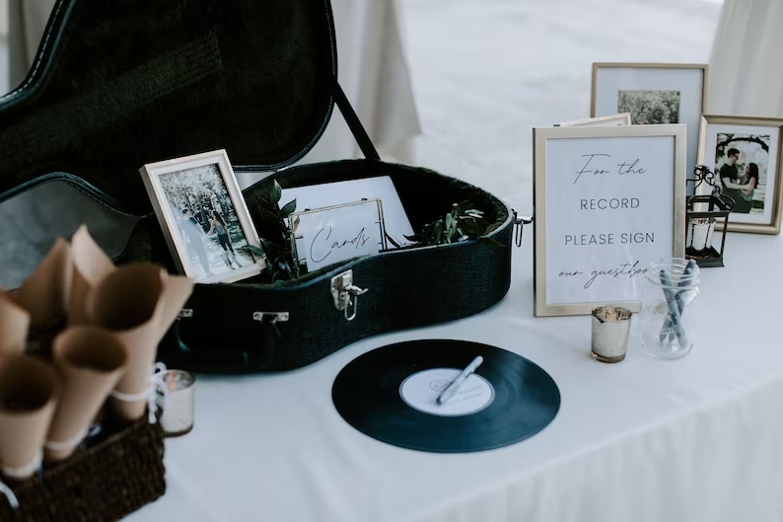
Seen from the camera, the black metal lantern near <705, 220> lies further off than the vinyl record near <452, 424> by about 0.42 m.
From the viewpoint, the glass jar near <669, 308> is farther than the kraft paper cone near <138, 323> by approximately 0.39 m.
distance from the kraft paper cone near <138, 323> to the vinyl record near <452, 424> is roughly 0.44 m
